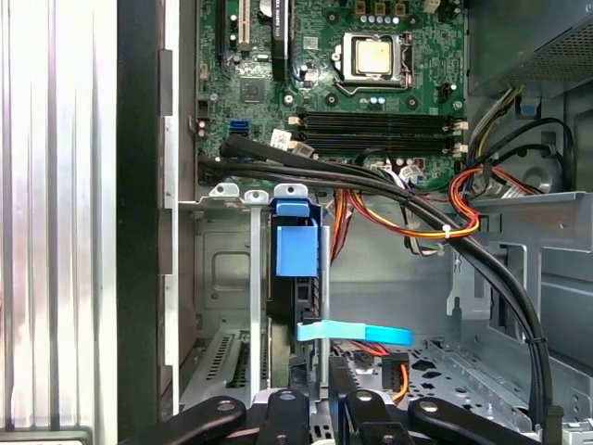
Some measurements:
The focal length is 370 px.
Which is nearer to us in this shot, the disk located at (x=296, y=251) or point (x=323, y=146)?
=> disk located at (x=296, y=251)
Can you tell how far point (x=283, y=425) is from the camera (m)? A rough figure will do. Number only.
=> 0.09
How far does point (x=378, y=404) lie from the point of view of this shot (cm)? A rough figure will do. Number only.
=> 10
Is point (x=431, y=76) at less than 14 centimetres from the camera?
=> no
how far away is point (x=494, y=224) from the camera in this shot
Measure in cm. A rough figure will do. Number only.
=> 30
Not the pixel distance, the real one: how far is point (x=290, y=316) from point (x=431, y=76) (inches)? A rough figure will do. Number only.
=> 11
